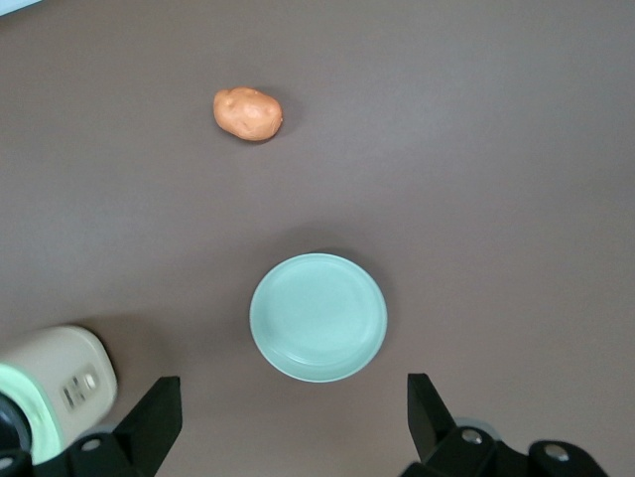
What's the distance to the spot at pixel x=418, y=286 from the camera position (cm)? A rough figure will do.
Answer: around 57 centimeters
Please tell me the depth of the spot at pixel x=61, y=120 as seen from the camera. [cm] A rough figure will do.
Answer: around 55 centimeters
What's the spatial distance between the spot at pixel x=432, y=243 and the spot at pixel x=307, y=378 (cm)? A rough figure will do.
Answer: around 28 centimeters
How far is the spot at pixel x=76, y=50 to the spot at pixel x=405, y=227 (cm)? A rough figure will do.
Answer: around 53 centimeters
